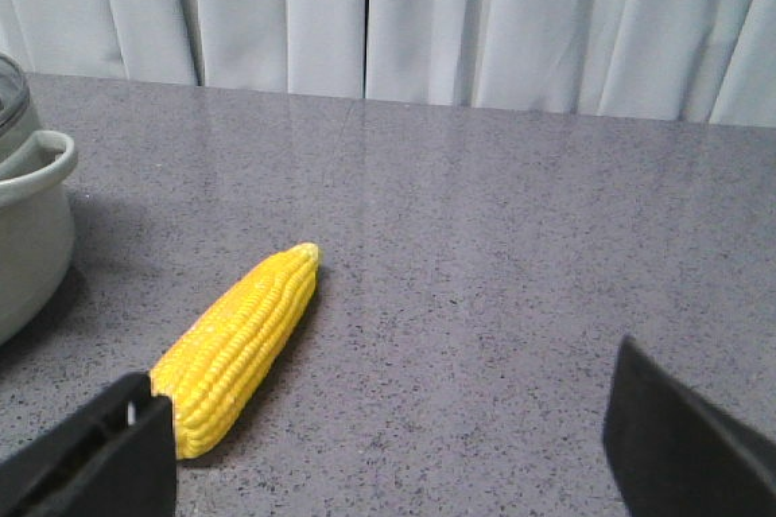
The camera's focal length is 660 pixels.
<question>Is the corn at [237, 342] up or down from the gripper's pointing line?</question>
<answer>down</answer>
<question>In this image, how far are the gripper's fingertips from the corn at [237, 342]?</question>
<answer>261 millimetres</answer>
